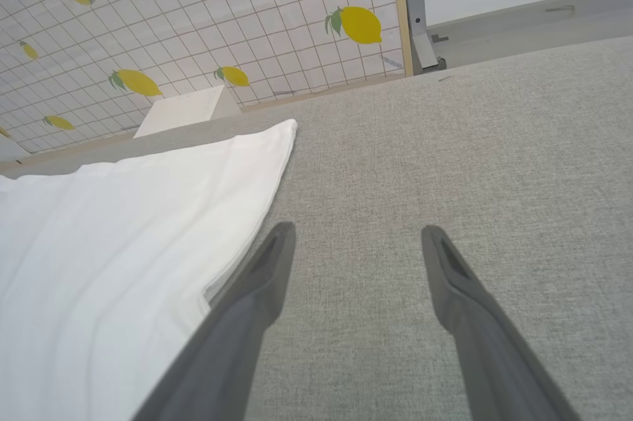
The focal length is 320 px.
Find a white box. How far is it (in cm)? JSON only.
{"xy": [188, 110], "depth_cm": 80.2}
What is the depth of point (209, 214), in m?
0.23
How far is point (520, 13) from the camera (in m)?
0.85
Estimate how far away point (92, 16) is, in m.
0.69
